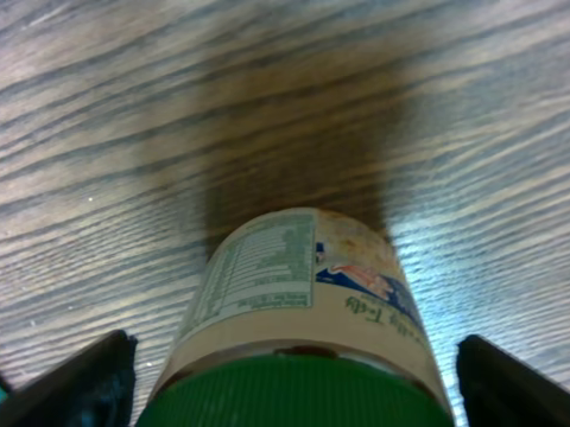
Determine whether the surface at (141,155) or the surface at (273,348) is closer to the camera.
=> surface at (273,348)
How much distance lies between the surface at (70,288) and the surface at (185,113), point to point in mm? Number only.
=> 80
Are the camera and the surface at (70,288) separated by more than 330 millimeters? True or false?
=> False
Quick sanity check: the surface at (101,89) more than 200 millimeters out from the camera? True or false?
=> False
